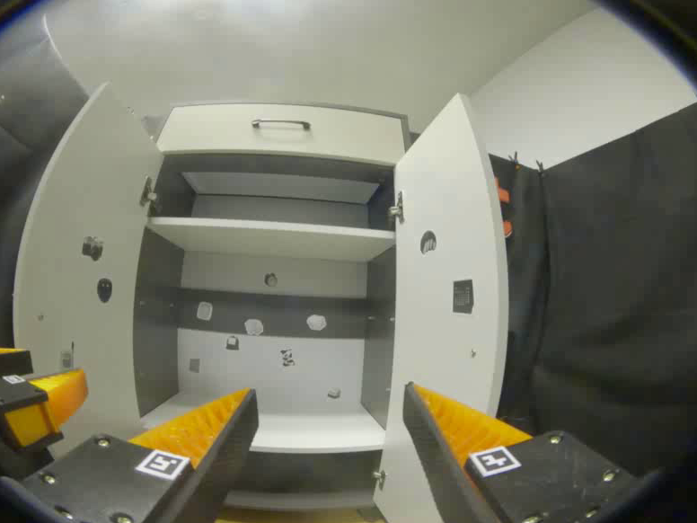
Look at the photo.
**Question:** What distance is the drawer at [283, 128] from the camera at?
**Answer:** 54.6 centimeters

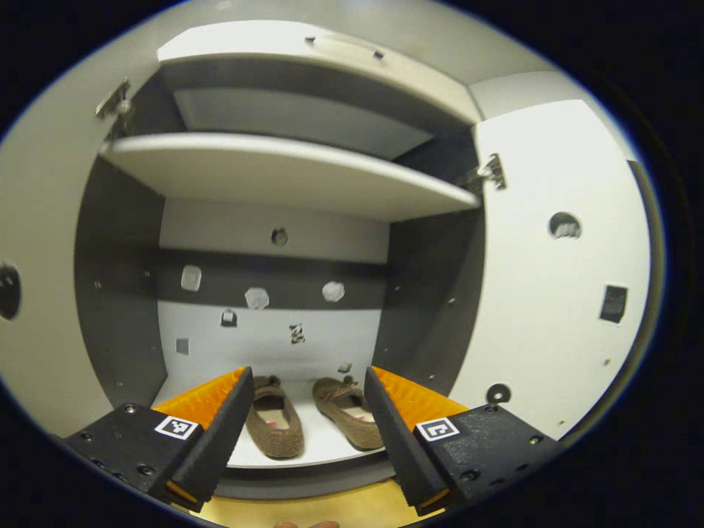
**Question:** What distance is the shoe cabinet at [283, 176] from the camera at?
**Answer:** 23.6 centimeters

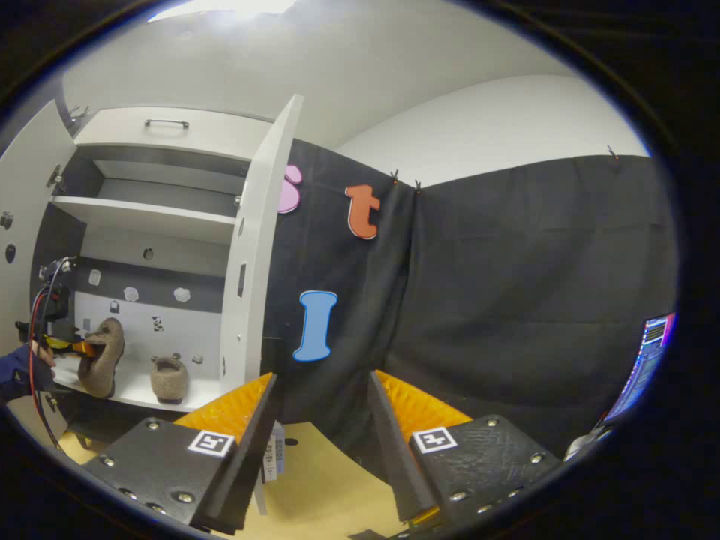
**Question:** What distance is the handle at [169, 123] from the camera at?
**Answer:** 32.8 centimeters

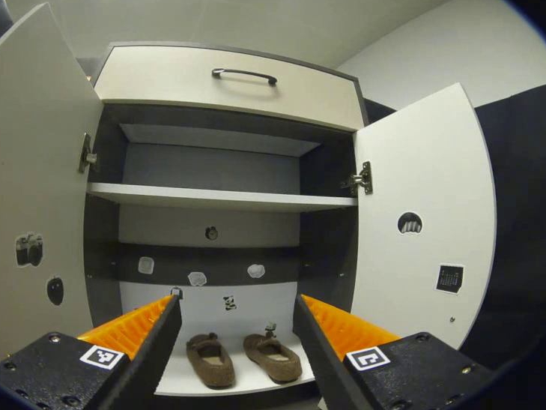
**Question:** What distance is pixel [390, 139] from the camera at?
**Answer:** 35.0 centimeters

